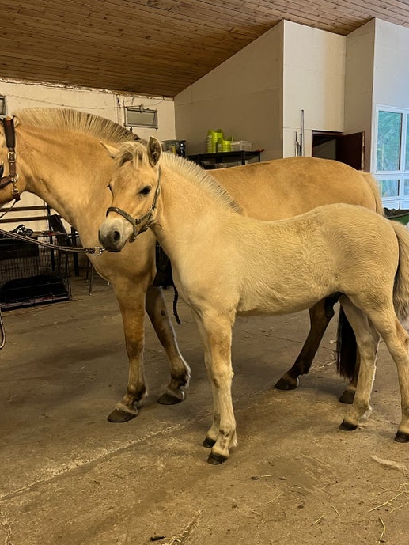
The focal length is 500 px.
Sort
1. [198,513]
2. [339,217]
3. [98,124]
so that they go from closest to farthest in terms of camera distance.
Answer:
[198,513]
[339,217]
[98,124]

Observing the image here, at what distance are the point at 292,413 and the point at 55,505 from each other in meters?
1.43

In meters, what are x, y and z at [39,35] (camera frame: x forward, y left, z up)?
(6.99, 2.21, 3.18)

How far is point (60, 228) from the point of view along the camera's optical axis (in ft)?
26.1

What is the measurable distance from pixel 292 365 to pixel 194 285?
1.77 meters

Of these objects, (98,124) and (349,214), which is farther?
(98,124)

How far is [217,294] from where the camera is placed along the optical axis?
2.34 metres

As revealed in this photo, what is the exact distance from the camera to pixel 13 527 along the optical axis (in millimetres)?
2022

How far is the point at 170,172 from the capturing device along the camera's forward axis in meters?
2.40

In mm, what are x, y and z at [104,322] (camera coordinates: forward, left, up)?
(5242, 1042, -521)

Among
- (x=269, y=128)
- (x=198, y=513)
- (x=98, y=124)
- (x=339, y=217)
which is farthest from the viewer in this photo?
(x=269, y=128)

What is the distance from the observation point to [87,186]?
2881 mm

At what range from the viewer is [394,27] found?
907 cm

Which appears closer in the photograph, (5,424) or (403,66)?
(5,424)

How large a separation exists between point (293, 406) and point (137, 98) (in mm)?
7634

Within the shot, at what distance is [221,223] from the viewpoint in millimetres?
2435

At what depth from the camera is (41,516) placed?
2.08m

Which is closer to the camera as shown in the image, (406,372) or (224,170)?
(406,372)

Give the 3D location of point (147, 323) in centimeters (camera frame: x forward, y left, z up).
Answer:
(510, 58, -52)

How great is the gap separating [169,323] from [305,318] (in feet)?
7.19

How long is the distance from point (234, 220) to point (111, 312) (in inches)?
137

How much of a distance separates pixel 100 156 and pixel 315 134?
6578 millimetres

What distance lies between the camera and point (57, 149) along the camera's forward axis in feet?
9.41
